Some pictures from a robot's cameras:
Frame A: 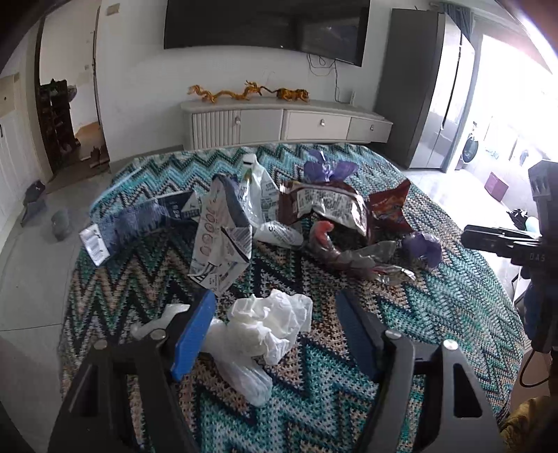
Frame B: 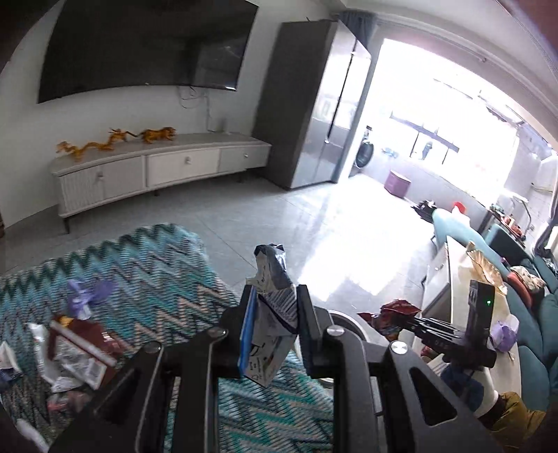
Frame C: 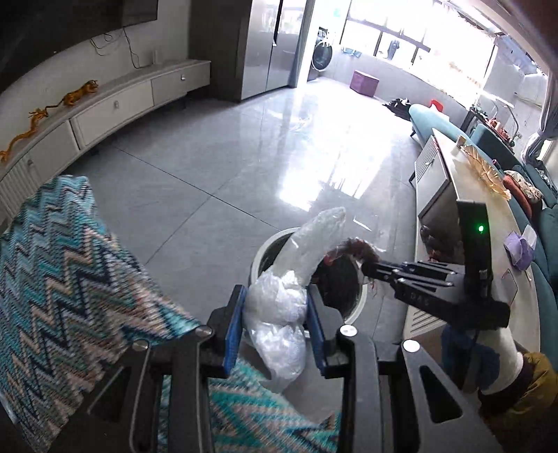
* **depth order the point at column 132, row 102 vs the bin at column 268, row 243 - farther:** point at column 132, row 102
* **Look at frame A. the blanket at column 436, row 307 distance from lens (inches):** 7.1
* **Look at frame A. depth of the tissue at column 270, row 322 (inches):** 4.9
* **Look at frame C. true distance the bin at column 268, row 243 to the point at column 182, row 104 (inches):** 63.3
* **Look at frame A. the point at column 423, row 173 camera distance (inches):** 70.2
